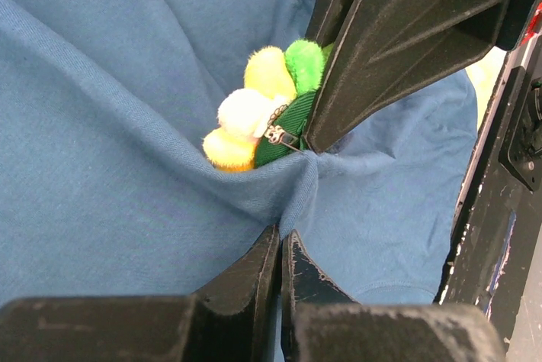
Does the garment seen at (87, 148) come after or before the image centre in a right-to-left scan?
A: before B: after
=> B
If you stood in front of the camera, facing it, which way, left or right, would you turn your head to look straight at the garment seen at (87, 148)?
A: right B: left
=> A
